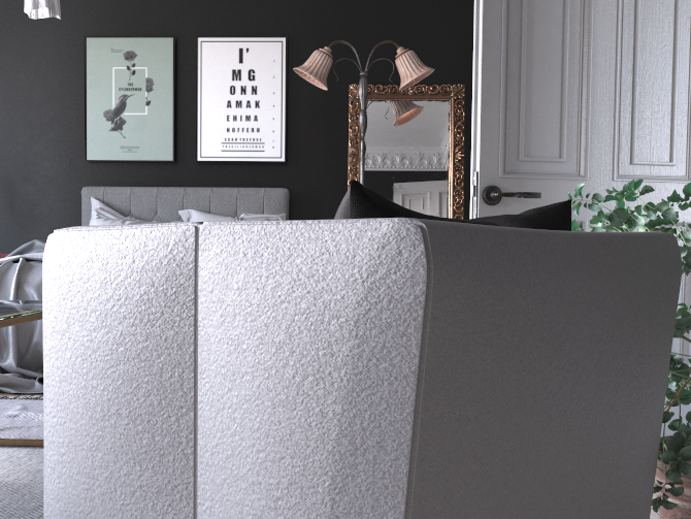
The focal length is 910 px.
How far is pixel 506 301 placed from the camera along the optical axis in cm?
111

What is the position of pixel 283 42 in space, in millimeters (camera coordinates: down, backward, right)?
(-1848, -7894, -536)

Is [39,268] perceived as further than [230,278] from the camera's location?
Yes

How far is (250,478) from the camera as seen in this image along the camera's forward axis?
1153mm

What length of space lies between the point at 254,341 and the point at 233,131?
6.91 meters

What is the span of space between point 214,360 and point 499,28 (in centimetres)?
273

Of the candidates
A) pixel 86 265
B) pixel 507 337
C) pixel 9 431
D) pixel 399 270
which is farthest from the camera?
pixel 9 431

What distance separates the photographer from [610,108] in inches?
147

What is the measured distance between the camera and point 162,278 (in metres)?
1.27

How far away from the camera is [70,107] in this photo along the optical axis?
7.97 m

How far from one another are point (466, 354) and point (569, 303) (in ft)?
0.76

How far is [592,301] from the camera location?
4.16 feet

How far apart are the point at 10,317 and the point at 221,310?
173 cm

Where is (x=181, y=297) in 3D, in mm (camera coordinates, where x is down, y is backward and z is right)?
(53, -1254, -227)

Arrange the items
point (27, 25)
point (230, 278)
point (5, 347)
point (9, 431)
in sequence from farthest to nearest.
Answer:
1. point (27, 25)
2. point (5, 347)
3. point (9, 431)
4. point (230, 278)

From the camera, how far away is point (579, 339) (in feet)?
4.07

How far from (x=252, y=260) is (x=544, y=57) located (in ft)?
9.18

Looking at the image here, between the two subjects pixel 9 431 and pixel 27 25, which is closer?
pixel 9 431

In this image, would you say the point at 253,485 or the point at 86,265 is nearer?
the point at 253,485

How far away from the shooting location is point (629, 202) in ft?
12.3

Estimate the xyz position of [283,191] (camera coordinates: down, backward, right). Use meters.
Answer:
(-0.58, -7.80, -0.53)

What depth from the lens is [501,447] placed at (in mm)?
1119

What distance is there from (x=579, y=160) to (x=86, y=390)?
109 inches
